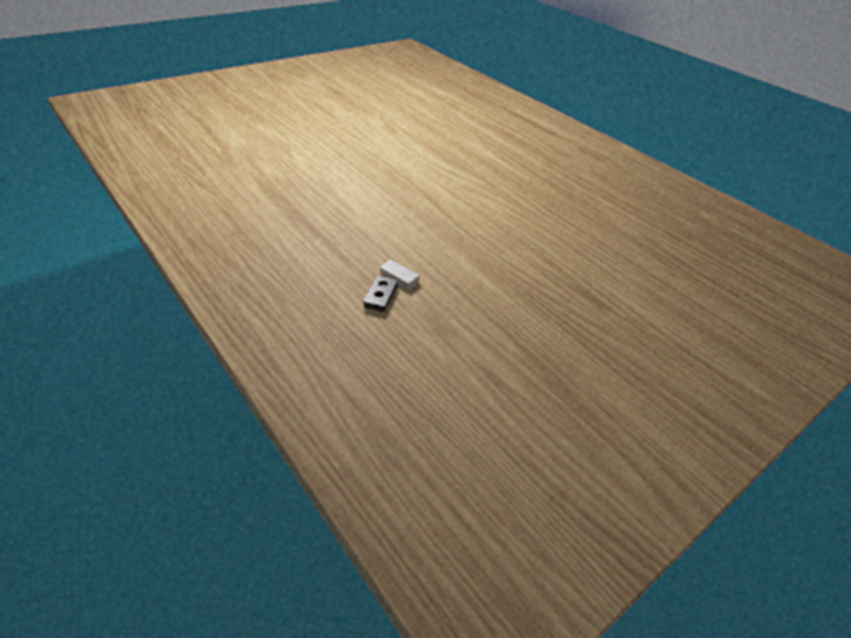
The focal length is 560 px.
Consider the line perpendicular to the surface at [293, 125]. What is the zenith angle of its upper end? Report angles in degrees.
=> 0
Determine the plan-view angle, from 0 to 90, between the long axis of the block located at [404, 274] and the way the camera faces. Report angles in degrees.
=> 55
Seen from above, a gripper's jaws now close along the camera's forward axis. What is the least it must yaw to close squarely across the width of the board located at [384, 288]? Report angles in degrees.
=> 75
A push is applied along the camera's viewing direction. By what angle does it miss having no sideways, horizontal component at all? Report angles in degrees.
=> 47
